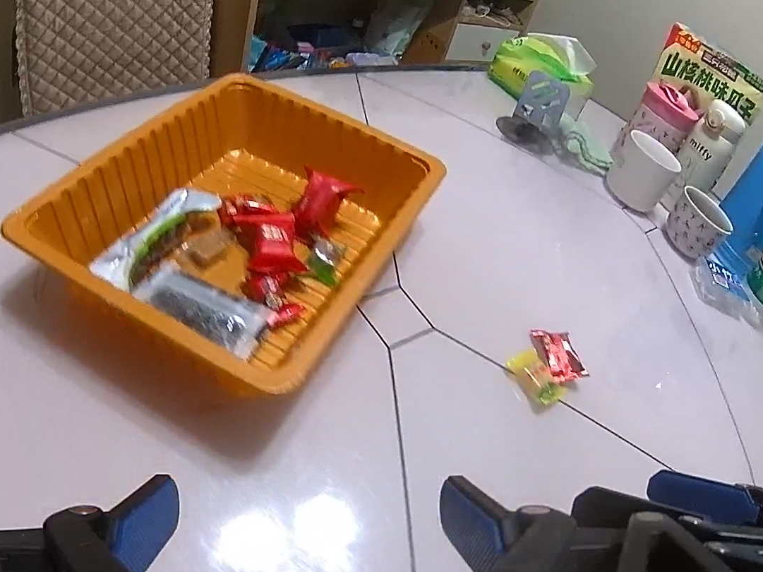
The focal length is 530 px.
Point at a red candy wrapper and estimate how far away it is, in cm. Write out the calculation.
Pixel: (317, 207)
Opposite edges: (308, 242), (333, 177)
Apparent size = sqrt((333 - 308)**2 + (242 - 177)**2) = 70 px
Real size ~ 5.5 cm
Distance = focal length * real size / apparent size = 530 * 5.5 / 70 = 41.6 cm
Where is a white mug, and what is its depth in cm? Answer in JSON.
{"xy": [643, 171], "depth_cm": 54.0}
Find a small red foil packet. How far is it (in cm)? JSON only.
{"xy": [557, 353], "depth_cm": 38.9}
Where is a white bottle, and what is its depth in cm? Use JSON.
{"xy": [706, 152], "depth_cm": 53.5}
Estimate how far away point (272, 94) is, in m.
0.43
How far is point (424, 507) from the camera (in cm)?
30.9
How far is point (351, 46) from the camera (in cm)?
128.0
